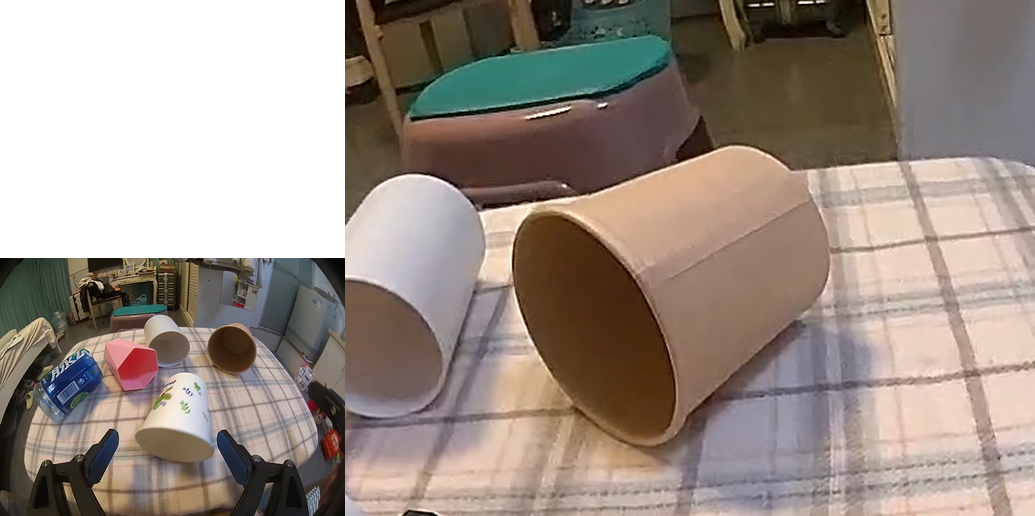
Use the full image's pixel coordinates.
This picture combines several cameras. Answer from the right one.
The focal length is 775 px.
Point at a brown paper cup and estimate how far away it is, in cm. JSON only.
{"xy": [666, 299], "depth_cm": 22.3}
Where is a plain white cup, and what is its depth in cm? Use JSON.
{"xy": [389, 299], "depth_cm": 26.4}
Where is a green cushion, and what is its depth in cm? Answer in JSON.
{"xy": [544, 74], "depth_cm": 79.8}
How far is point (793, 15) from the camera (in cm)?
225.9
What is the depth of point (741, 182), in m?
0.27
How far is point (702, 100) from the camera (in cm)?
200.3
